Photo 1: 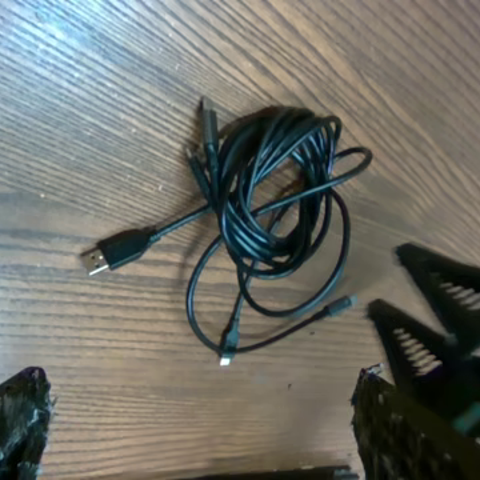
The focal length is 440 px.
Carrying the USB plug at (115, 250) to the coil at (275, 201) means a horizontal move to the right in the frame.
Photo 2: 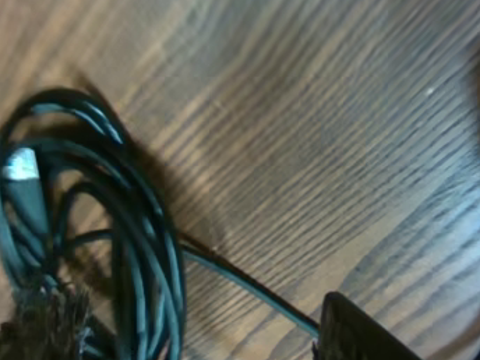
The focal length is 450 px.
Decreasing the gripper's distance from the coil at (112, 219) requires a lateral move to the left.
